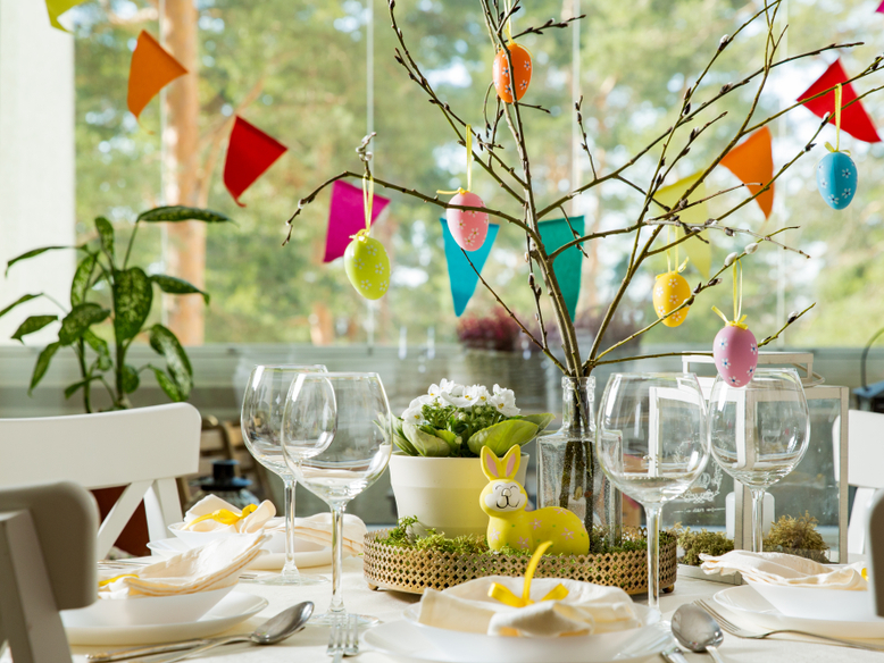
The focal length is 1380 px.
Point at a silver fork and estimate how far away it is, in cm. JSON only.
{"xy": [807, 634], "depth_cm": 125.6}
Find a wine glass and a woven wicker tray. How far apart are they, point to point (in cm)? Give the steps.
Wine glass: pixel (342, 458), depth ≈ 126.2 cm
Woven wicker tray: pixel (493, 564), depth ≈ 138.3 cm
Offset across the image ≈ 18.0 cm
Depth offset = 138.3 − 126.2 = 12.1 cm
Total distance = √(offset across the image² + depth offset²) = √(18.0² + 12.1²) = 21.7 cm
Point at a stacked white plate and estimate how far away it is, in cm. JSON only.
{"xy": [516, 651], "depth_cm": 110.4}
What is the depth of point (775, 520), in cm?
161.0
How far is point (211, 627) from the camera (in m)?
1.240
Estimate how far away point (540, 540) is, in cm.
140.0
